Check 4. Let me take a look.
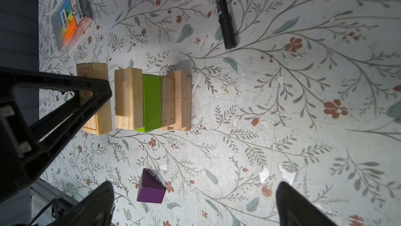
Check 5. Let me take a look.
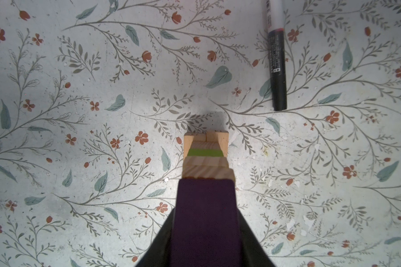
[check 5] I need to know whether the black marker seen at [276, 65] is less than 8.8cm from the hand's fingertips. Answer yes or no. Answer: no
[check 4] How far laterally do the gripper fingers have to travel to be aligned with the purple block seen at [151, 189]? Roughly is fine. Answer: Centering the tool tip on the purple block seen at [151, 189] calls for a sideways translation of 7cm to the left.
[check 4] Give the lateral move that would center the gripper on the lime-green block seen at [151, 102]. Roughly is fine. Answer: Seen from the wrist camera, the lime-green block seen at [151, 102] is offset from the fingertips by 5cm to the left.
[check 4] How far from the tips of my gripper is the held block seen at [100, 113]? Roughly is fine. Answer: Distance from the claw tips to the held block seen at [100, 113] is estimated at 10cm.
